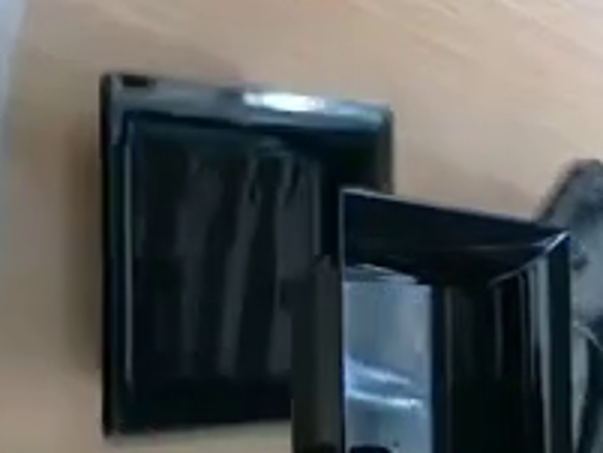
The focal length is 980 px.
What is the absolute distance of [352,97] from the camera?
214 millimetres

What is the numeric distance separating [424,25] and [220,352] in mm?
93

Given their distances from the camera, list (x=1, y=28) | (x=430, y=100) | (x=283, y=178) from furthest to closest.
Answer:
(x=430, y=100) → (x=283, y=178) → (x=1, y=28)

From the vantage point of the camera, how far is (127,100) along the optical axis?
0.575 ft

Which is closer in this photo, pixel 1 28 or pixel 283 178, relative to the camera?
pixel 1 28

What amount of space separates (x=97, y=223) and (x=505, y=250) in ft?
0.265

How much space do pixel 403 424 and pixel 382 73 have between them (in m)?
0.106

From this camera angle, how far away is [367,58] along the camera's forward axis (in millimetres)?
218

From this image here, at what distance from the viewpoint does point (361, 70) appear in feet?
0.710

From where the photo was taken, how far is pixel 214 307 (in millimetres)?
184

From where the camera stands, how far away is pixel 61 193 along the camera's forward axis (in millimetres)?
177

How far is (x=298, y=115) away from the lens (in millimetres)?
200

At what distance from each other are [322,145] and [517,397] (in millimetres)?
83

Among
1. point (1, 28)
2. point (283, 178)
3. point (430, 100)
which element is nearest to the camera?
point (1, 28)

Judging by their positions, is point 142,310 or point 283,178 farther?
point 283,178

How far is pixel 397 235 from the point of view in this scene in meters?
0.127

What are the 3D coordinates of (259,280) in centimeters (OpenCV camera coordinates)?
(-0.8, 1.1, 19.0)

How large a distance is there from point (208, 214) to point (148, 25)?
0.123ft

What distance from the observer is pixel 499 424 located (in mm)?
134

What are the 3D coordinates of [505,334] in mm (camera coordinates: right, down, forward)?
(28, 15, 136)

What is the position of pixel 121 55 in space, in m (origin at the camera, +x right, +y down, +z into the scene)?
(-0.034, -0.031, 0.183)

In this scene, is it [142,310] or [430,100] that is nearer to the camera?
[142,310]

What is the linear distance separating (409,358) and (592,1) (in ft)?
0.540
